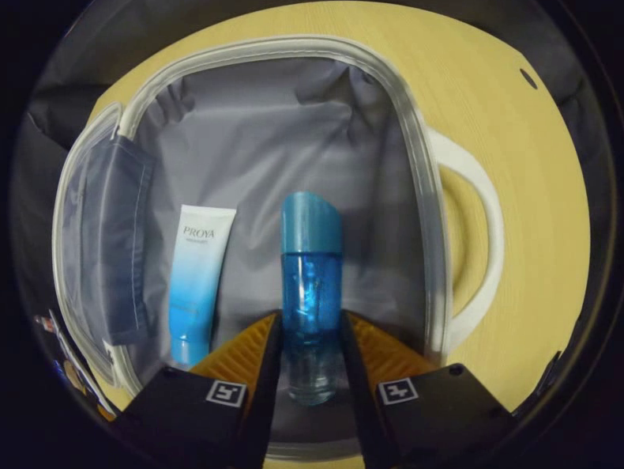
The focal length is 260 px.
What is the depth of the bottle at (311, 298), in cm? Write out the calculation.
Real size ~ 3.4 cm
Edge pixels: (282, 299), (341, 298)
Size in the image = sqrt((341 - 282)**2 + (299 - 298)**2) = 59 px
Depth = focal length * real size / size in the image = 260 * 3.4 / 59 = 15.0 cm
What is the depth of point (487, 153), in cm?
18.5
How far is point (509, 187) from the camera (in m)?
0.178
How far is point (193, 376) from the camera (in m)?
0.077
